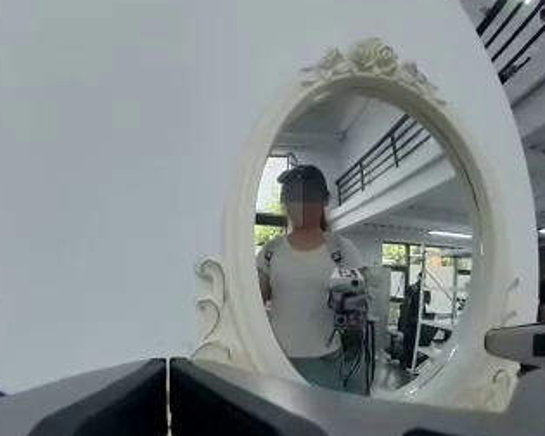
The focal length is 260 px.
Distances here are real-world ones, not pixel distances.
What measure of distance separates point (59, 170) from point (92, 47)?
345mm

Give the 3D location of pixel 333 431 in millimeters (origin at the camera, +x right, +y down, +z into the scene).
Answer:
(18, 47, 52)

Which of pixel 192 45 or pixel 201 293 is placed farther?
pixel 192 45

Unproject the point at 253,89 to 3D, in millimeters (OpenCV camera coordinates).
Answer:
(-24, -241, 481)

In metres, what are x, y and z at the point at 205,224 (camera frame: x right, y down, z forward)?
(-0.107, 0.009, 0.418)

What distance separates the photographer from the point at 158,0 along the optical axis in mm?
533

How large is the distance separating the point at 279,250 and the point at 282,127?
21.0 cm

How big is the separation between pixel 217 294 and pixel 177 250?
10.0 centimetres

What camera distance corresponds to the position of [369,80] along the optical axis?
20.16 inches

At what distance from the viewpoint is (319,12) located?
56.3 cm

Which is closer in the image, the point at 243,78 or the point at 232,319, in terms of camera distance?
the point at 232,319

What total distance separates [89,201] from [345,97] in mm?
542

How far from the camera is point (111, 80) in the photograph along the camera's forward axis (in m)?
0.465

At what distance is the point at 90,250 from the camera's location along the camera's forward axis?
38.7 centimetres

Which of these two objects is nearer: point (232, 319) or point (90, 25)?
point (232, 319)

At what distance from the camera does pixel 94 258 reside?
0.385 m

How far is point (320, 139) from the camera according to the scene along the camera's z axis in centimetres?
51.7

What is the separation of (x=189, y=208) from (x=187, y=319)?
0.605ft

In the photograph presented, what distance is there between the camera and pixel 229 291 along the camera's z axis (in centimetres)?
38.5

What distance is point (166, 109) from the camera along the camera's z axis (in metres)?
0.459

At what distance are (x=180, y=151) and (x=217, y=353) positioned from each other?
1.143 feet
